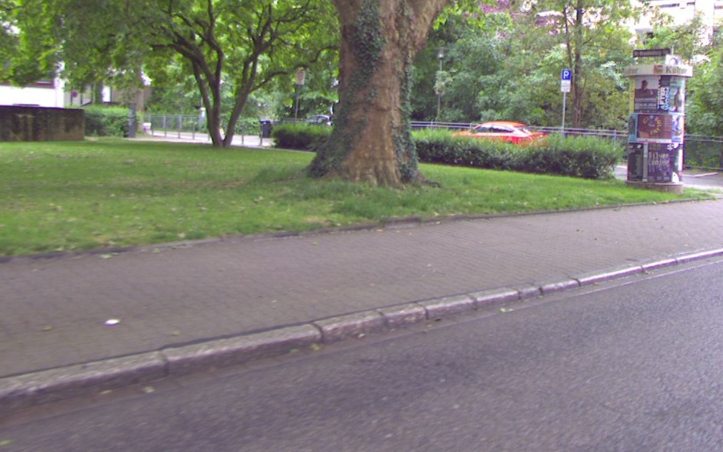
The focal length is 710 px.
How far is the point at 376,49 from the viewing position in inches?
451

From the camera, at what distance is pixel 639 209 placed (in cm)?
1259

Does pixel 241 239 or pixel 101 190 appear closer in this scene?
pixel 241 239

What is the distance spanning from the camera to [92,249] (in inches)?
286

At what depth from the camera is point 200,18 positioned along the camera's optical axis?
92.0ft

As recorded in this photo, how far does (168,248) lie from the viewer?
7.65 m

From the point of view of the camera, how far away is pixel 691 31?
34.7 meters

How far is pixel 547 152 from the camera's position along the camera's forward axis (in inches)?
816

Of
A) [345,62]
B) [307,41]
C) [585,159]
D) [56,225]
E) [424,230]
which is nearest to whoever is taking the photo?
[56,225]

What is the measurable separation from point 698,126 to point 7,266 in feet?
86.7

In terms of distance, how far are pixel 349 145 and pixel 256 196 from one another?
6.80 feet

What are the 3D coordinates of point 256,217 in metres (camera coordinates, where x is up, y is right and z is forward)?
(0.11, -1.32, 9.05)

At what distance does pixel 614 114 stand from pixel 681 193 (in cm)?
1565

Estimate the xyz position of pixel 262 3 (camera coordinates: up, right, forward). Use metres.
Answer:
(7.84, -3.63, 25.47)

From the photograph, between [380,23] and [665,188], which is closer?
[380,23]

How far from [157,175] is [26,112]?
14.3 metres

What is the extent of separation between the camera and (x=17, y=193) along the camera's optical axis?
34.1ft

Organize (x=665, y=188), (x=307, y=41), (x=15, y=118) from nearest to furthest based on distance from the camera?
(x=665, y=188)
(x=15, y=118)
(x=307, y=41)

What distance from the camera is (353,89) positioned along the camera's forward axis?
11.8 meters

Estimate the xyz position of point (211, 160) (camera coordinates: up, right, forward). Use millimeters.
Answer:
(1644, -3888, 18524)

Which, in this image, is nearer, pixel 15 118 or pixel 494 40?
pixel 15 118

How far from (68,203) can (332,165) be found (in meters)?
4.10

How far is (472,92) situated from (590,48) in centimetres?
605
